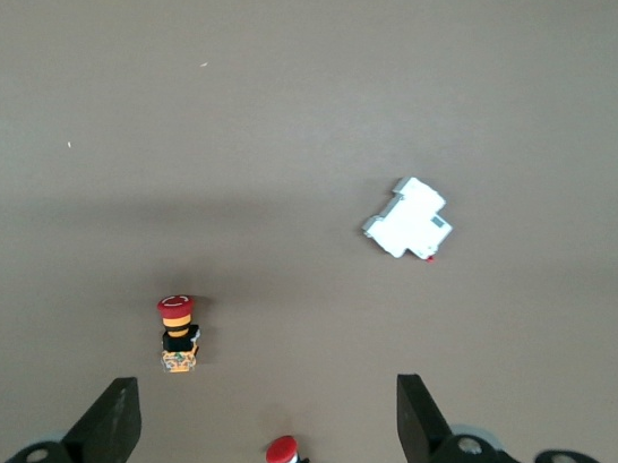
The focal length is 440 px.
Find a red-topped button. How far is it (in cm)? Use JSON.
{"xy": [280, 453], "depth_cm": 48.8}
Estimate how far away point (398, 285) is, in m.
0.490
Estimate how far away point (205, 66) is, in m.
0.458
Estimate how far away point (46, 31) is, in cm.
45.0
